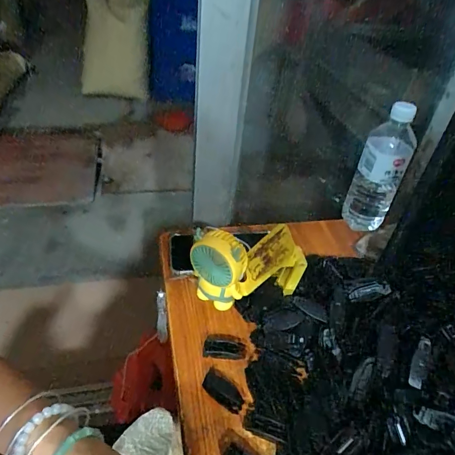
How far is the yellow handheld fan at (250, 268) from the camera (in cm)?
46.7
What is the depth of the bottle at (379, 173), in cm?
60.3
